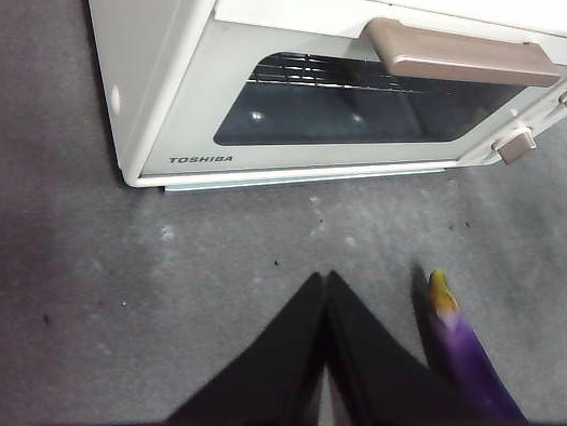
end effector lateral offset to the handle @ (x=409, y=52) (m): right 0.038
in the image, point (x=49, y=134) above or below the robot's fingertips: above
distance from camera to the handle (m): 0.225
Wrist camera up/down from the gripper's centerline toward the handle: up
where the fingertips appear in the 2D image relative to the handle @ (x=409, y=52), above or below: below
